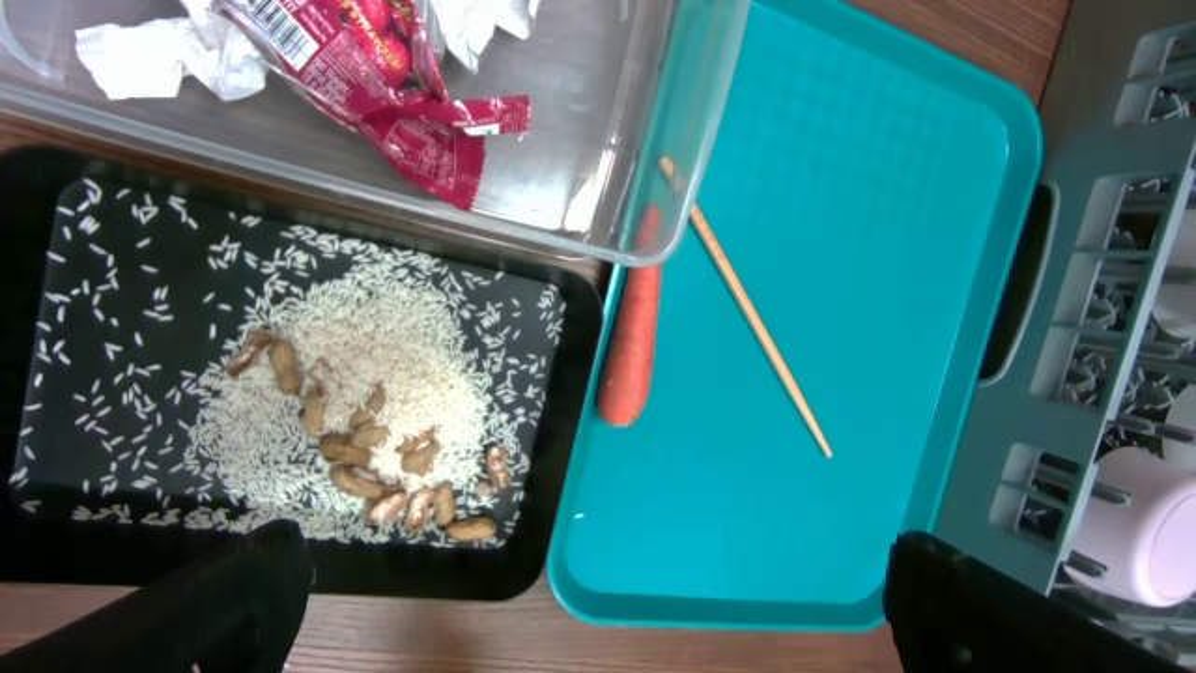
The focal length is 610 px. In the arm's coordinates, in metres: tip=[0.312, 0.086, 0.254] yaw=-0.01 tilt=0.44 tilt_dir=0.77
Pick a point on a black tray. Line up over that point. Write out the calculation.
Black tray: at (75, 548)
Spot straight below the gripper: (449, 331)
Error right in the image ≈ -0.180 m
Error up in the image ≈ -0.101 m
Image right, in the arm's axes = (cos(yaw), sin(yaw)) = (cos(-0.01), sin(-0.01)) = (1.000, -0.010)
Image up, in the arm's axes = (-sin(yaw), cos(yaw)) = (0.010, 1.000)
Move = error right * image right + error up * image up = -0.180 * (1.000, -0.010) + (-0.101) * (0.010, 1.000) = (-0.181, -0.099) m
New position = tip + move = (0.312, 0.086) + (-0.181, -0.099) = (0.131, -0.013) m
Distance to move = sqrt((-0.181)^2 + (-0.099)^2) = 0.206 m
Lined up before the move (within 0.02 m)? 0.206 >= 0.02, so no
